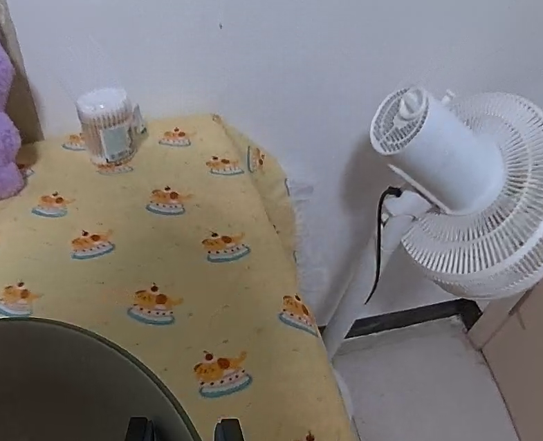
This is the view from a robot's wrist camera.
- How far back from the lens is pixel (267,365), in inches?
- The camera is 11.4 in from pixel (267,365).
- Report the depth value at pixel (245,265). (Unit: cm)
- That's 35.3 cm.
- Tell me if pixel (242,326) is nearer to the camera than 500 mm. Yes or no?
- Yes
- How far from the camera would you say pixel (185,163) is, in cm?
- Somewhere near 44.7 cm.
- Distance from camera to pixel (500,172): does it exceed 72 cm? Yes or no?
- No
